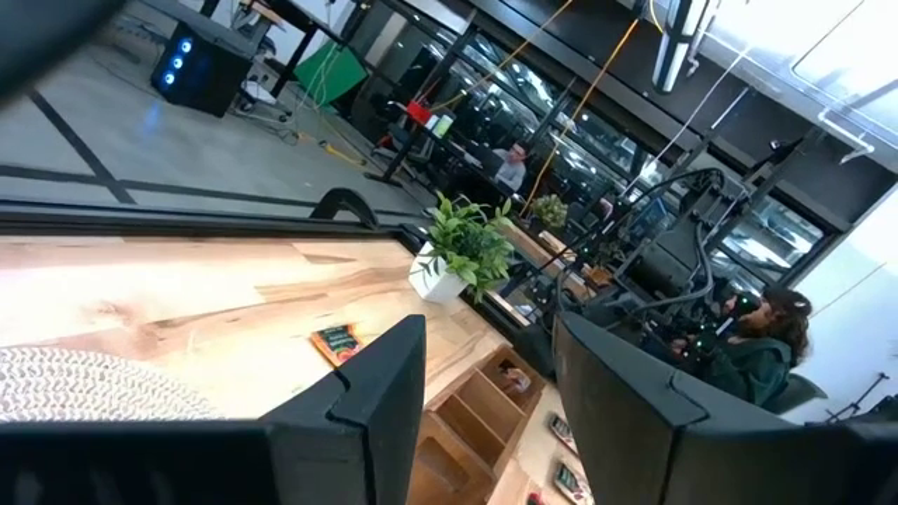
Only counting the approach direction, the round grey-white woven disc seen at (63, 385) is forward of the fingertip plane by 4.0 inches.
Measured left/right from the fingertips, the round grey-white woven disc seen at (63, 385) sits 8.4 inches to the left.
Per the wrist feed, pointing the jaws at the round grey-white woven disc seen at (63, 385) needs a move down.
